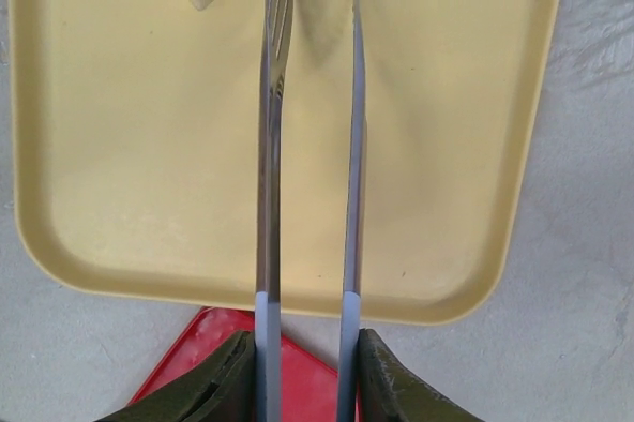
Looking at the image, how far left or right of the fingertips is the yellow tray located at <137, 70>?
(A) right by 7.7 centimetres (B) left by 7.7 centimetres
(B)

How far does the arm still need to advance before the fingertips are even with the yellow tray located at <137, 70>?
(A) 5.9 centimetres (B) 11.3 centimetres
(B)

